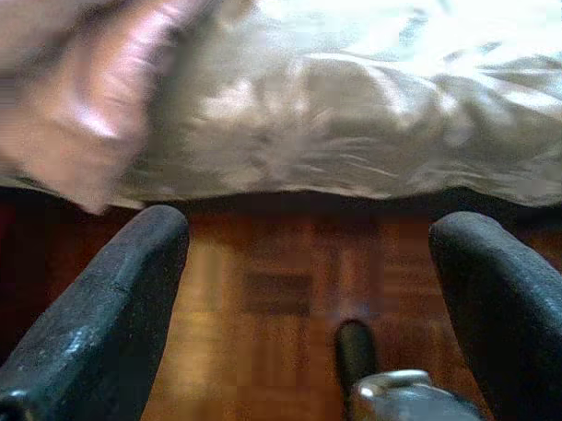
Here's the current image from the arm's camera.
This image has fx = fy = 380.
Which of these is closer to the viewer: the surface at column 310, row 336 or the surface at column 458, row 219?
[a] the surface at column 458, row 219
[b] the surface at column 310, row 336
[a]
I'd like to know which is nearer the camera: the surface at column 392, row 50 or the surface at column 352, row 346.
[a] the surface at column 352, row 346
[b] the surface at column 392, row 50
[b]
how far is the surface at column 125, row 310 from the surface at column 392, row 50 in real life
[a] 109.9 cm
[b] 27.4 cm
[c] 13.7 cm
[d] 54.8 cm
[b]
Could you estimate how far the surface at column 472, row 6 is from the camera?
[a] 27.2 cm
[b] 12.4 cm
[a]
is the surface at column 495, row 128 nearer to camera compared to the surface at column 125, row 310
[a] No
[b] Yes
[a]
